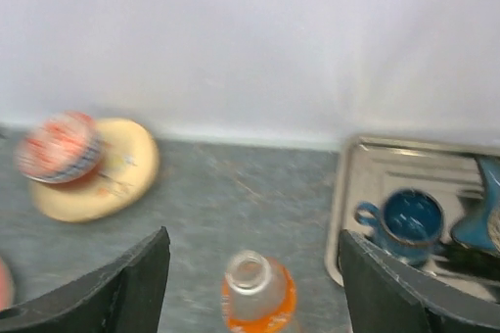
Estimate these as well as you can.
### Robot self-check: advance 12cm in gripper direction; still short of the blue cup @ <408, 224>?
yes

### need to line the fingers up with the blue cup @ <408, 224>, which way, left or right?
With respect to the fingers, the blue cup @ <408, 224> is located on the right.

